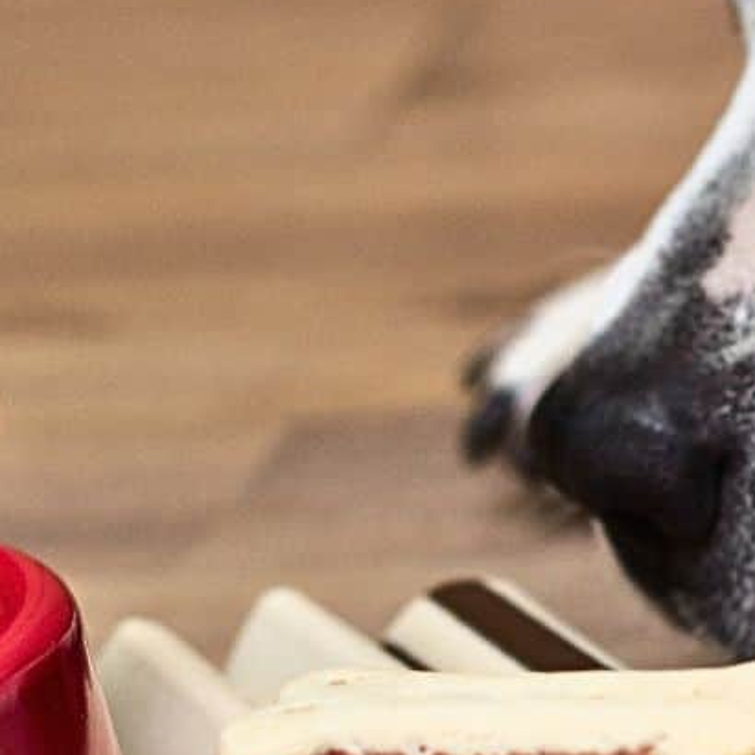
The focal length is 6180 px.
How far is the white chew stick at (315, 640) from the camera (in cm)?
81.9
